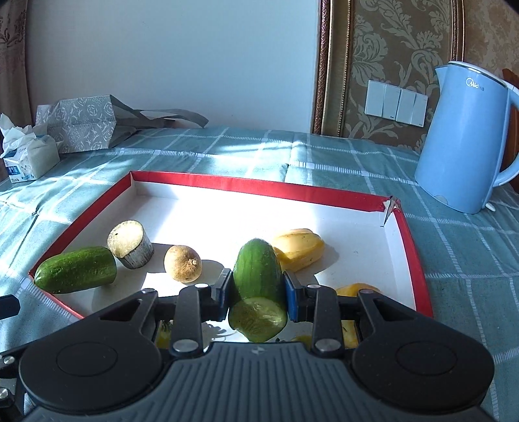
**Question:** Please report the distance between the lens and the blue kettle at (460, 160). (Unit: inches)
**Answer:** 10.6 in

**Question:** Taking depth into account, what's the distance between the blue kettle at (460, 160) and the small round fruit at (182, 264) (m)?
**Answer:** 0.399 m

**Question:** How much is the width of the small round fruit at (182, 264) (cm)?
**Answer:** 3.1 cm

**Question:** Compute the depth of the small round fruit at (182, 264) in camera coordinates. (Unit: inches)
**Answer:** 6.9 in

